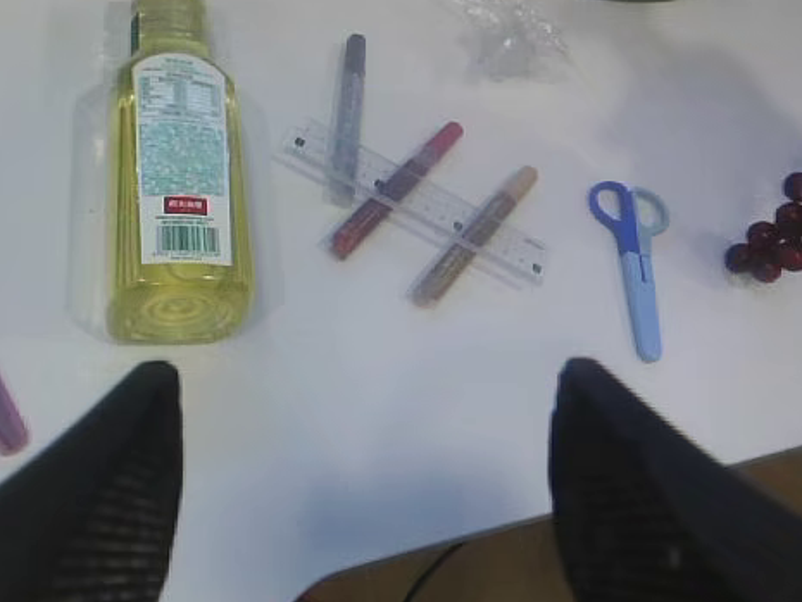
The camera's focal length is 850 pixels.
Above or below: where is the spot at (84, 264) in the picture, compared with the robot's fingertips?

In the picture, the spot at (84, 264) is above the robot's fingertips.

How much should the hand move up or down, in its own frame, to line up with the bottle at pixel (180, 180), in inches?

The gripper should go 2.2 inches down.

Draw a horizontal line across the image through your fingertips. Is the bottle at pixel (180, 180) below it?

No.

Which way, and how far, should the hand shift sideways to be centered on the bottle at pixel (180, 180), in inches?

That's 3.2 inches left.

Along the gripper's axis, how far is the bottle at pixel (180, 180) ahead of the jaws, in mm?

Approx. 249 millimetres.

